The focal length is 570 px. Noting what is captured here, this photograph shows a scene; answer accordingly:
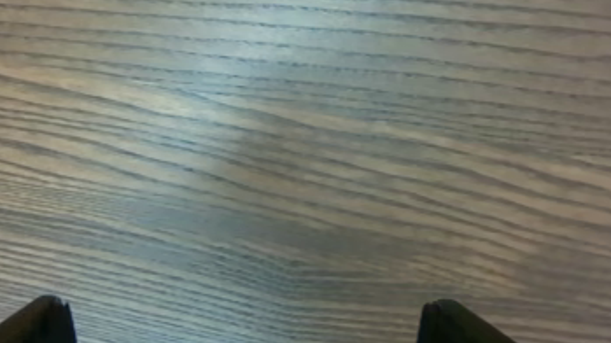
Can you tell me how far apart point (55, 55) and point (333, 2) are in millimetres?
137

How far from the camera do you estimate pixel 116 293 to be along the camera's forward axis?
28.0 cm

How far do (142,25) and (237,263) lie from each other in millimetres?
124

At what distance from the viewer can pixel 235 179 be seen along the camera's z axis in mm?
275

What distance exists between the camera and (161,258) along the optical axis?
27.9 cm

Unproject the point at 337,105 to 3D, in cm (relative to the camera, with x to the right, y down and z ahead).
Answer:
(1.4, -3.2, 27.3)

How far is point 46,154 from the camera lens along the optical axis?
0.877 feet

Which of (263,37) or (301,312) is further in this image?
(301,312)

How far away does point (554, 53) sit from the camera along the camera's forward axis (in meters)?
0.28

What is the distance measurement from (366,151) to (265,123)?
50 mm

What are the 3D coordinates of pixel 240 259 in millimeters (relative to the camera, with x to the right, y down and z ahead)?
(-32, 43, 281)

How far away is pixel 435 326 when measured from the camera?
94mm

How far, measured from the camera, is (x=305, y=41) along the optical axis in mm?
267

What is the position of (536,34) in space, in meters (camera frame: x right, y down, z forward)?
(0.108, -0.065, 0.274)

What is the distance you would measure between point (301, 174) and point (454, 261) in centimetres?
8.5

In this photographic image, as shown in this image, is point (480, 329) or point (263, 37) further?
point (263, 37)

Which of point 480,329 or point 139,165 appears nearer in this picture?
point 480,329

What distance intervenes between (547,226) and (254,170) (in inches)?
5.60

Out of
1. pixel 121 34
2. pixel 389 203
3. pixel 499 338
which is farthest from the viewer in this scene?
pixel 389 203

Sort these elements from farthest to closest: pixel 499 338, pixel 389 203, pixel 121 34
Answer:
1. pixel 389 203
2. pixel 121 34
3. pixel 499 338

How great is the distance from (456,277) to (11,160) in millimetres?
225

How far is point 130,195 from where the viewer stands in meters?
0.27

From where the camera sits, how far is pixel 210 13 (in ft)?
0.86
